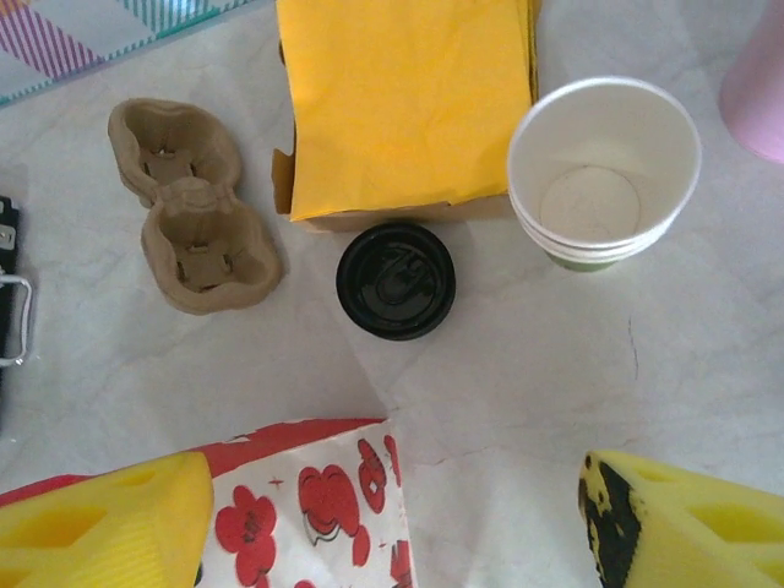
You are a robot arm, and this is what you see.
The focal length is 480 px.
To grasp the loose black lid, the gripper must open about 9.2 cm.
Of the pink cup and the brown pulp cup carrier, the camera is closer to the pink cup.
